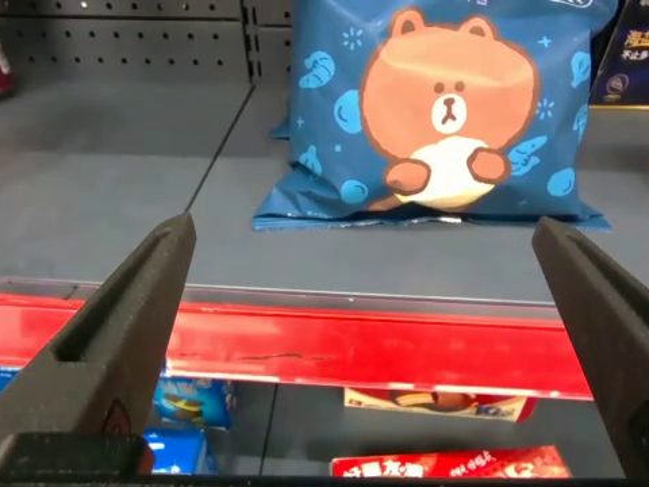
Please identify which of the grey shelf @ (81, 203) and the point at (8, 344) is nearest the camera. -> The point at (8, 344)
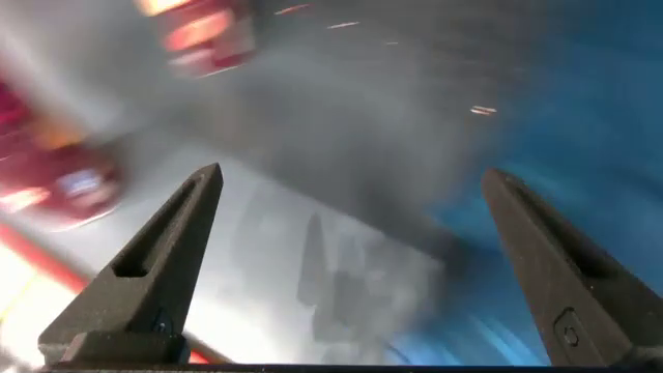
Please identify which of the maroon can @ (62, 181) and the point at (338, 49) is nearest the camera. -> The maroon can @ (62, 181)
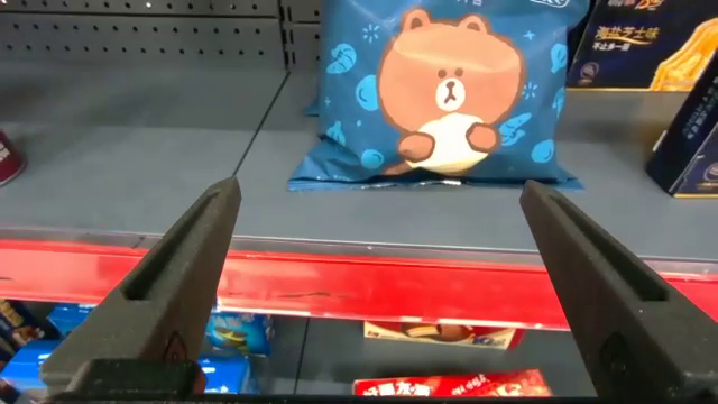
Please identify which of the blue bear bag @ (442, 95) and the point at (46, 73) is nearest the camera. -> The blue bear bag @ (442, 95)
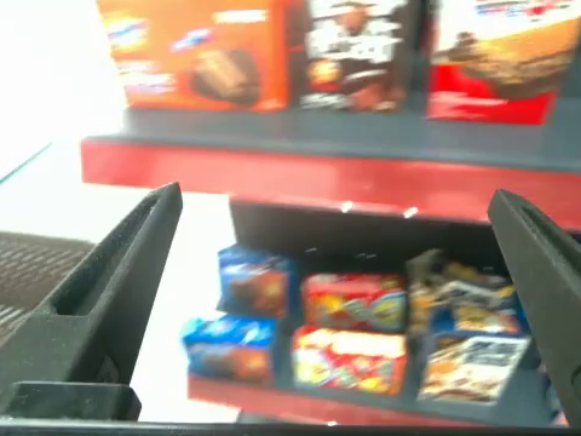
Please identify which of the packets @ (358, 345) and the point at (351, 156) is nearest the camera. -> The point at (351, 156)
